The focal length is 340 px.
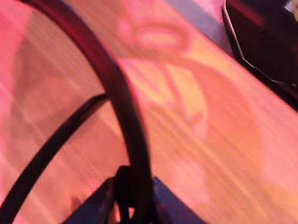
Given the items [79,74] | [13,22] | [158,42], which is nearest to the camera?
[158,42]

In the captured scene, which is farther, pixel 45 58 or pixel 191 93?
pixel 45 58

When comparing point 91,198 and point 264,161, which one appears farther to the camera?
point 264,161

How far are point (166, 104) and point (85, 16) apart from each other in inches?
3.69

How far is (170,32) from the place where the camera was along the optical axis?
0.23 m

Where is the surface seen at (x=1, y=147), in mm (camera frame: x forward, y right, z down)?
(291, -131, 32)

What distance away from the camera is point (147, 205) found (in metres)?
0.11

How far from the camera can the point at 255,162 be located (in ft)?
0.69

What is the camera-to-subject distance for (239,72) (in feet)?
0.69

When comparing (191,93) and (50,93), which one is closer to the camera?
(191,93)

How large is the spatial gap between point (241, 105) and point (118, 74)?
4.90 inches

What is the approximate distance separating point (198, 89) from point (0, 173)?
19.1 cm

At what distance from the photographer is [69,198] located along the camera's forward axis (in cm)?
26.3

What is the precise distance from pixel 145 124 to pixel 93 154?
4.9 centimetres

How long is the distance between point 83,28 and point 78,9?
16.4cm

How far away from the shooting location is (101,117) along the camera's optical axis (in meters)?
0.25

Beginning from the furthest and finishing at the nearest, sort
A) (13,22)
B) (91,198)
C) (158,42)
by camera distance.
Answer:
(13,22) → (158,42) → (91,198)

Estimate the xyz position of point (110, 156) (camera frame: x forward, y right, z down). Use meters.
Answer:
(0.248, -0.029, 0.032)

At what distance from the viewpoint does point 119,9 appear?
243 millimetres

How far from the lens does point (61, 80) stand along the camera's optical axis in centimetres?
26.4

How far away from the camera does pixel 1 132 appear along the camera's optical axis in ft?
0.95

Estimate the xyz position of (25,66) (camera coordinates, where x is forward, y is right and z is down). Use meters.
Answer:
(0.278, -0.103, -0.038)

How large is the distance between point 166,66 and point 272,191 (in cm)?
10.0
